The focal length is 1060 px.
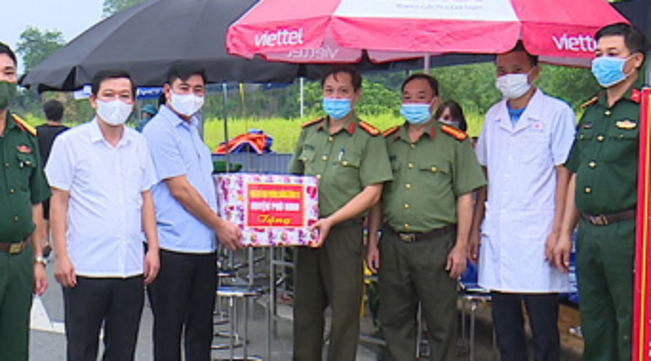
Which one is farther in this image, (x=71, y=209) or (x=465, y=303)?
(x=465, y=303)

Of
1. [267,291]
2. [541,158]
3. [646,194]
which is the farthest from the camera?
[267,291]

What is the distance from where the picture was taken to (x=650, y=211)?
4.68 metres

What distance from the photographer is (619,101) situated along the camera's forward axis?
5112 mm

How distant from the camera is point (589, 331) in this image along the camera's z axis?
17.2ft

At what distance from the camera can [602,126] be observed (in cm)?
516

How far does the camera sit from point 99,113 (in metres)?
5.14

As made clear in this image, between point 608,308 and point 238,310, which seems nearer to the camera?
point 608,308

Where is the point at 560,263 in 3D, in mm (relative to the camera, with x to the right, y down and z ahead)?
(1240, 438, 5632)

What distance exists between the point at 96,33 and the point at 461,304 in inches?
161

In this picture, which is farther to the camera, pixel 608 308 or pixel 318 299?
pixel 318 299

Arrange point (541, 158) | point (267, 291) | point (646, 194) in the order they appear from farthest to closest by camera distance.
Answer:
point (267, 291) > point (541, 158) > point (646, 194)

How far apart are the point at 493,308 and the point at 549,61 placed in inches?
56.2

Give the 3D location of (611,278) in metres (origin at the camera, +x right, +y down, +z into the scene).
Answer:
(1.35, 0.46, 5.05)

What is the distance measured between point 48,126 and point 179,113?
5219mm

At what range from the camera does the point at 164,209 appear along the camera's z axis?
5651 mm

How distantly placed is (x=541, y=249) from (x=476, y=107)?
2837 cm

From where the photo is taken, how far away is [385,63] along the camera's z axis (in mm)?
8838

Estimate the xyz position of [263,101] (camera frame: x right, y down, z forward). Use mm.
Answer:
(-2562, -3254, 43781)

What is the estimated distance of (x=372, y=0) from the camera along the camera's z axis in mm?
5528

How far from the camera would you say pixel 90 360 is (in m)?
5.20

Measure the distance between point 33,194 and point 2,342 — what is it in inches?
27.0

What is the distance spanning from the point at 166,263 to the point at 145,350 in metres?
1.93
